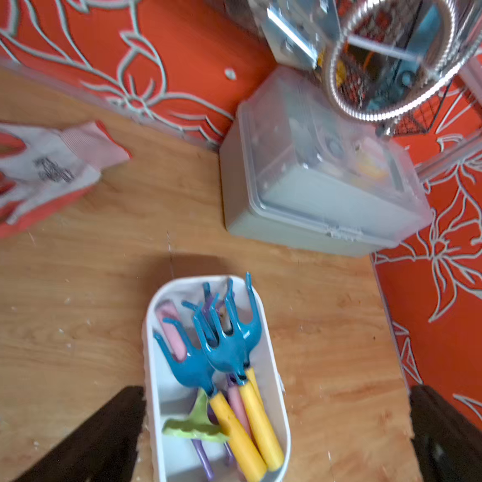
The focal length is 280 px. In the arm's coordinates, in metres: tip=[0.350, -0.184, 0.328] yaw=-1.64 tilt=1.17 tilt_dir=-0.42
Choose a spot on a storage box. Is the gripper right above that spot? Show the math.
Storage box: at (323, 189)
Going straight down, the gripper lands at: (95, 424)
Error right in the picture ≈ 0.197 m
Error up in the picture ≈ 0.292 m
Picture right, in the arm's axes = (cos(yaw), sin(yaw)) = (cos(-1.64), sin(-1.64)) = (-0.069, -0.998)
Picture up, in the arm's axes = (-sin(yaw), cos(yaw)) = (0.998, -0.069)
Move = error right · picture right + error up · picture up = 0.197 · (-0.069, -0.998) + 0.292 · (0.998, -0.069) = (0.278, -0.217) m
New position = tip + move = (0.350, -0.184) + (0.278, -0.217) = (0.628, -0.401) m
Distance to move = √(0.278² + (-0.217)²) = 0.353 m
Lined up (within 0.02 m)? 0.353 ≥ 0.02, so no
